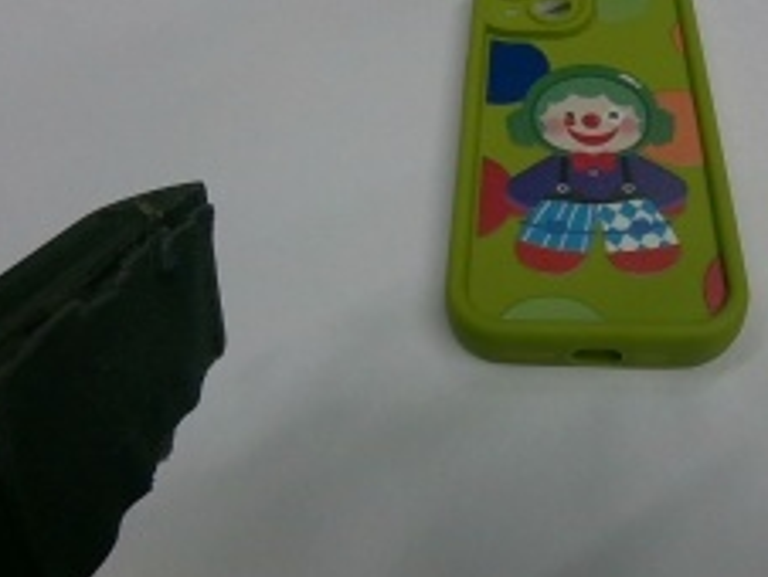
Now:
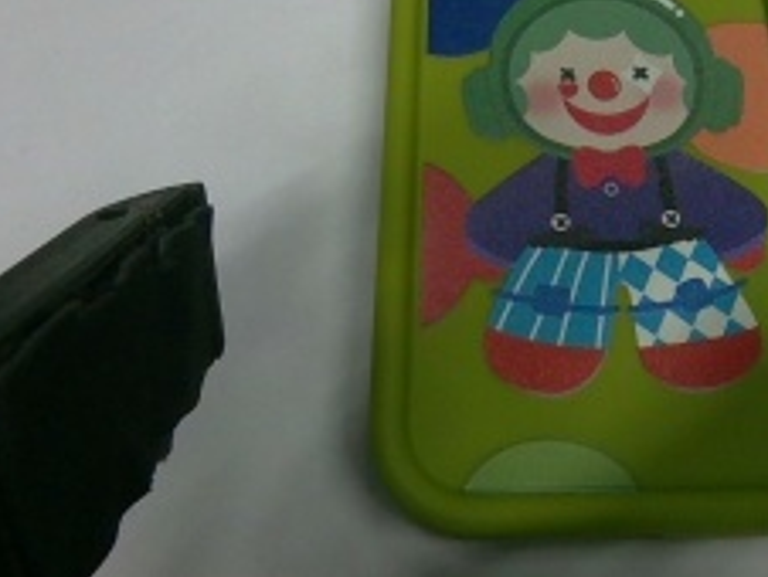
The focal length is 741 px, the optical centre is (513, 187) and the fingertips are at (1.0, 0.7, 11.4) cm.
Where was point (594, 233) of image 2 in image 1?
[583, 194]
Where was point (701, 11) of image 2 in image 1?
[651, 84]
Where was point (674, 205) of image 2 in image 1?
[631, 181]
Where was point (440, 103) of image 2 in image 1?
[493, 127]
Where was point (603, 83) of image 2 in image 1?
[590, 119]
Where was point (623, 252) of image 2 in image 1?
[600, 204]
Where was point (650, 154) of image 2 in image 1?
[618, 155]
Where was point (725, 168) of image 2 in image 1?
[663, 163]
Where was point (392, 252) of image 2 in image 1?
[462, 199]
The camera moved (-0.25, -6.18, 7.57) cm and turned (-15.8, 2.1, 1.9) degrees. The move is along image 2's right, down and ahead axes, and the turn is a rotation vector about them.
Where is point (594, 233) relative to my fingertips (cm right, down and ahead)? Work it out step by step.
Match in image 1: (583, 194)
Lens distortion: small
Corrected for the turn = (583, 194) rotated by (15.8, -2.1, -1.9) degrees = (554, -17)
Shift in y = -17 − 233 = -250 px
Pixels from centre = -17 − 187 = -204 px
Depth = (focal length × move down − pixels from centre × move ahead) ÷ shift = (741 × (-6.18) − (-204) × 7.57) ÷ (-250) = (-4579.38 − (-1544.28)) ÷ (-250) = -3035.1 ÷ (-250) = 12.1 cm
Right of the camera = (x − centre x) × depth ÷ focal length = (594 − 513) × 12.1 ÷ 741 = 1.3 cm
Down from the camera = (y − centre y) × depth ÷ focal length = (233 − 187) × 12.1 ÷ 741 = 0.8 cm
From the fingertips = (right, down, depth) − fingertips = (1.3, 0.8, 12.1) − (1.0, 0.7, 11.4) = (0.3, 0.1, 0.7) cm
If I closed now, would that point be between the fingertips? maybe
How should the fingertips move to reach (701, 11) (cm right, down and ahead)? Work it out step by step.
Match in image 1: (651, 84)
Lens distortion: small
Corrected for the turn = (651, 84) rotated by (15.8, -2.1, -1.9) degrees = (626, -142)
Shift in y = -142 − 11 = -153 px
Pixels from centre = -142 − 187 = -329 px
Depth = (focal length × move down − pixels from centre × move ahead) ÷ shift = (741 × (-6.18) − (-329) × 7.57) ÷ (-153) = (-4579.38 − (-2490.53)) ÷ (-153) = -2088.85 ÷ (-153) = 13.7 cm
Right of the camera = (x − centre x) × depth ÷ focal length = (701 − 513) × 13.7 ÷ 741 = 3.5 cm
Down from the camera = (y − centre y) × depth ÷ focal length = (11 − 187) × 13.7 ÷ 741 = -3.3 cm
From the fingertips = (right, down, depth) − fingertips = (3.5, -3.3, 13.7) − (1.0, 0.7, 11.4) = (2.5, -4.0, 2.3) cm
If I closed now, would that point be between the fingertips? no
